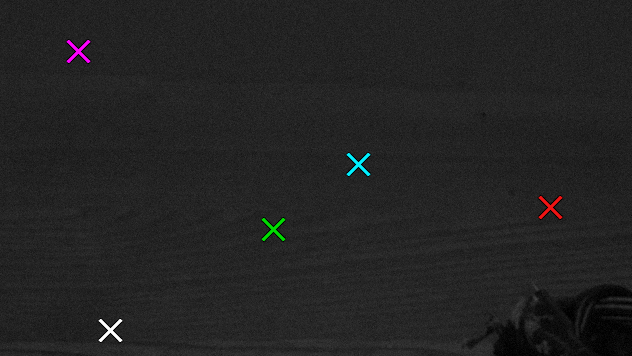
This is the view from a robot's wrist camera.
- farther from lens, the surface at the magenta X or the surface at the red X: the surface at the magenta X
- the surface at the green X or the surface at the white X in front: the surface at the white X
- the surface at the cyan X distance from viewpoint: 487mm
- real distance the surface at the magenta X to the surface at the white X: 380mm
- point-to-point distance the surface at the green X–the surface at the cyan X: 128mm
